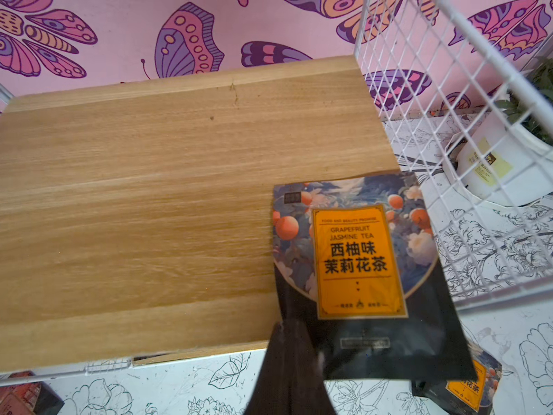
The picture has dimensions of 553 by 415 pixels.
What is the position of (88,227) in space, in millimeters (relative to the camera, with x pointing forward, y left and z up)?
(140, 108, -11)

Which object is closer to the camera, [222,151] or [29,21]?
[222,151]

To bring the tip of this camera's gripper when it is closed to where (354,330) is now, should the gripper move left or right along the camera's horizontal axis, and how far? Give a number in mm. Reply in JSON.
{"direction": "right", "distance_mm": 26}

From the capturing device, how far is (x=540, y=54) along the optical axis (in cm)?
41.5

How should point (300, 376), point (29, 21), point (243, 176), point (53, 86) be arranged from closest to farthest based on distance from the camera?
point (300, 376)
point (243, 176)
point (29, 21)
point (53, 86)

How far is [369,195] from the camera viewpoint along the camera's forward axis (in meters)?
0.122

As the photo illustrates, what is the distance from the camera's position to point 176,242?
12.9 cm

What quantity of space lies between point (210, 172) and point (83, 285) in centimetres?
8.4

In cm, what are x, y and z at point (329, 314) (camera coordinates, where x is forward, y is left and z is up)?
(9.8, -2.3, -4.2)

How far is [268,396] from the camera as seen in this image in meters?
0.062

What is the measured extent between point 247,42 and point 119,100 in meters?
0.274

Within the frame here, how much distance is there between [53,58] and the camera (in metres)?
0.399

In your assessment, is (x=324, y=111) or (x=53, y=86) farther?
(x=53, y=86)

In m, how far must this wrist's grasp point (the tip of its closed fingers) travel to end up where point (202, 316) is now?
0.042

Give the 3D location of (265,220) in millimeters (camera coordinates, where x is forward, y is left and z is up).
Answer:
(129, 6, -6)

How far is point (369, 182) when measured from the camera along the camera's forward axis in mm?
127

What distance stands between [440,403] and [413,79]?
500 millimetres

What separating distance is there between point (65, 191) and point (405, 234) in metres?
0.201

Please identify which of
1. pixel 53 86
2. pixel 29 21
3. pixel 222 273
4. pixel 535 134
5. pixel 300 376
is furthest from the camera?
pixel 53 86

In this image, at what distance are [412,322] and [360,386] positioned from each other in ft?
0.893

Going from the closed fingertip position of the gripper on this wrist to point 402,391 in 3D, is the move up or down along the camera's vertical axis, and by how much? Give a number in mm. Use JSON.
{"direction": "down", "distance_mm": 168}

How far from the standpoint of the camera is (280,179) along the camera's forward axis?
0.141 metres

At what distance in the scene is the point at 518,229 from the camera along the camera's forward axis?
0.366 m

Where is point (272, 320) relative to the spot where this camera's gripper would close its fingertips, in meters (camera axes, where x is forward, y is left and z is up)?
(0.009, 0.007, 0.002)

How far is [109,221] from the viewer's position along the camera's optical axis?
140mm

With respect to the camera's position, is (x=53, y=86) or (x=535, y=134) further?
(x=53, y=86)

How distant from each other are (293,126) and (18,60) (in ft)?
1.718
